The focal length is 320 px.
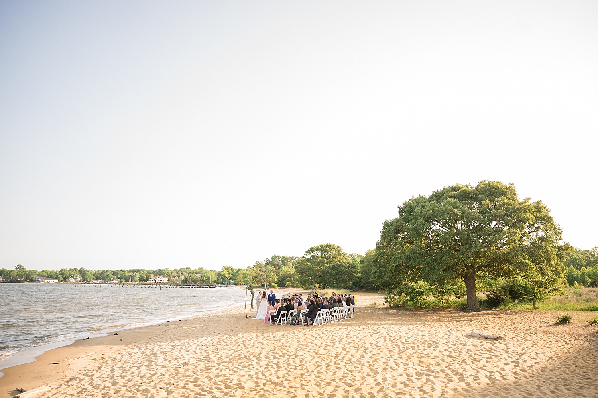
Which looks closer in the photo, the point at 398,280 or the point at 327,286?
the point at 398,280

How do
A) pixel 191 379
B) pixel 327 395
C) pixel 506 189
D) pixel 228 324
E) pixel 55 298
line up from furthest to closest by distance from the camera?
1. pixel 55 298
2. pixel 506 189
3. pixel 228 324
4. pixel 191 379
5. pixel 327 395

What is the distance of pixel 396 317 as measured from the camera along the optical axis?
18531mm

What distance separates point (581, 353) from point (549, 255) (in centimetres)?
1022

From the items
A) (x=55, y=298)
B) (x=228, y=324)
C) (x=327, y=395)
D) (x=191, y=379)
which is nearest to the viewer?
(x=327, y=395)

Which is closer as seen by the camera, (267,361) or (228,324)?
(267,361)

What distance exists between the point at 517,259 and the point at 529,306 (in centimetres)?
606

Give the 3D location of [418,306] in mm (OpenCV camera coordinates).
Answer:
(8986, 8082, 23812)

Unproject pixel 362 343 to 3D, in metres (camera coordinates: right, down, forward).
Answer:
(2.23, 5.07, 11.06)

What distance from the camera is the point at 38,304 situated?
43375 mm

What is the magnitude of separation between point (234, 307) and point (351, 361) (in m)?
27.4

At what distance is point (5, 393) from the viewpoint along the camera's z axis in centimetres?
848

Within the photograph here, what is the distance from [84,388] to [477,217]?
19.7m

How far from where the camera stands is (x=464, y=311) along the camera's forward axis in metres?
20.7

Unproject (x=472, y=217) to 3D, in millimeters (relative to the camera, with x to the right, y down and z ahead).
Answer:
(10410, 1090, 18953)

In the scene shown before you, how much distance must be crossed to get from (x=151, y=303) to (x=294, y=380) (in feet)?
153

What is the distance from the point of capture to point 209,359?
9.70 meters

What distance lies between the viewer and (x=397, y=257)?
21.3 meters

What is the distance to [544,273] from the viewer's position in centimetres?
1892

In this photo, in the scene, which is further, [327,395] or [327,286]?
[327,286]

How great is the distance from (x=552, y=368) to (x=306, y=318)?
1050 cm

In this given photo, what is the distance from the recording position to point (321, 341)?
11.7 m

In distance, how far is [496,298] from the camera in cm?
2241
